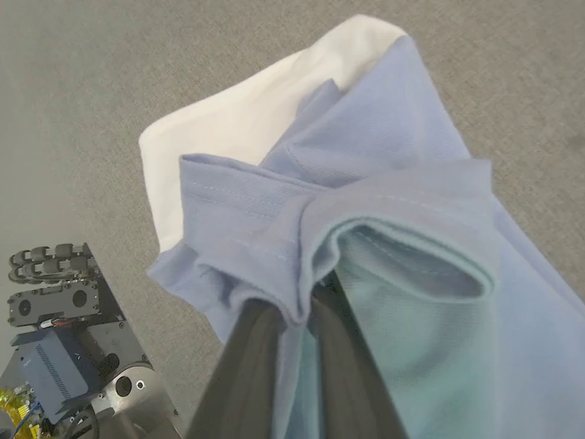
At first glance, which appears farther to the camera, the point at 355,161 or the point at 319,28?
the point at 319,28

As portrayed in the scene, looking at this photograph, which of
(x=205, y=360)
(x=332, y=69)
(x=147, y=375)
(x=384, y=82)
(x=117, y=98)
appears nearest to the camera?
(x=384, y=82)

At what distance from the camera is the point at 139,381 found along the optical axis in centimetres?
42.2

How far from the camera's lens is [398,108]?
14.7cm

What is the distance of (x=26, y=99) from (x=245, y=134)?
232 millimetres

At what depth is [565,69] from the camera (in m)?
0.160

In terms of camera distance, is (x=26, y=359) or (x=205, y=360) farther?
(x=26, y=359)

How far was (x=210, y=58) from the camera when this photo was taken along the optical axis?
199 millimetres

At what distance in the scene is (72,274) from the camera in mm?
437

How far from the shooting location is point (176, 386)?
197 mm

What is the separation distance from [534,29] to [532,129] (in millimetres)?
62

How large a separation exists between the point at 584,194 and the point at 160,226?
237 mm

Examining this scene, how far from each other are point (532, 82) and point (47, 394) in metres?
0.637

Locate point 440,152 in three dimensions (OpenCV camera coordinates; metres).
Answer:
(0.076, -0.035, 0.155)

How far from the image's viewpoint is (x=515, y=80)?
0.163m

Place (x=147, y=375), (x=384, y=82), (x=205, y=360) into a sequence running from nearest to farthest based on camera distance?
(x=384, y=82) < (x=205, y=360) < (x=147, y=375)

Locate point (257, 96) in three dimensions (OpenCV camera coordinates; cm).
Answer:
(-2.1, -7.5, 18.1)

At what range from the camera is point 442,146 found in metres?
0.155

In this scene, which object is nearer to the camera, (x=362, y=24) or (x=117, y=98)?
(x=362, y=24)

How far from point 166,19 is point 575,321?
30.7 cm

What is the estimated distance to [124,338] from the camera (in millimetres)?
443

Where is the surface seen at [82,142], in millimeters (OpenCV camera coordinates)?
(-166, -61, 230)

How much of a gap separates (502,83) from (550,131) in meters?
0.036
